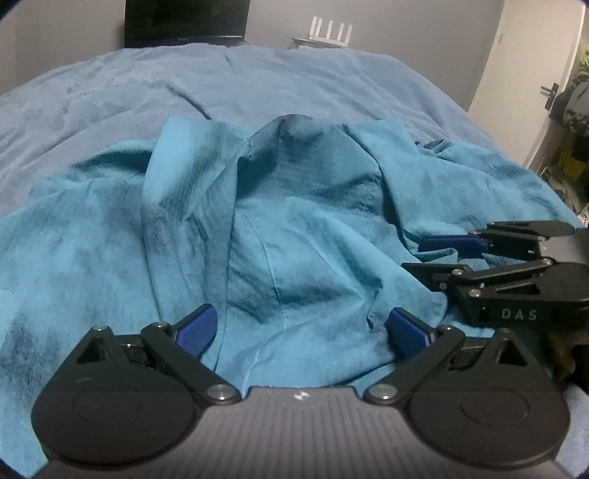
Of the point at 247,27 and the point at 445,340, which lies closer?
the point at 445,340

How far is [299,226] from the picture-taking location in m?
0.190

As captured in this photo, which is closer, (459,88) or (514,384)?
(514,384)

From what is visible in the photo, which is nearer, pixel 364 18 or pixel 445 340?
pixel 445 340

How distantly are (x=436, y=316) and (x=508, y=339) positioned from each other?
8.0 cm

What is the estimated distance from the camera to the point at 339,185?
0.208 m

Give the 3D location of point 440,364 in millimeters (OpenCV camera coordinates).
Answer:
(45, 39, 73)

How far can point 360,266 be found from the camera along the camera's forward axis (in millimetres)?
171

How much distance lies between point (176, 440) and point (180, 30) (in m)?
1.744

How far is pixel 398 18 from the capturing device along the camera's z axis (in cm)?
131.2

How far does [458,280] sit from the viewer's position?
0.159m

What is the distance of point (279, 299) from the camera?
0.156m

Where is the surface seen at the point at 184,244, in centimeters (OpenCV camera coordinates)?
(-7.7, 0.2, 17.1)

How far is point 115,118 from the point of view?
0.298 meters

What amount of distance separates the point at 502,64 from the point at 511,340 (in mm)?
2656

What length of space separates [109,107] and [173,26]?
4.225 feet

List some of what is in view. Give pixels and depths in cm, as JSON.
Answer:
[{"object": "bed", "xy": [110, 92], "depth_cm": 37.1}, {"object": "teal garment", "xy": [295, 221], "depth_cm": 19.2}]

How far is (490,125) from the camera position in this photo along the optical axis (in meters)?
1.821
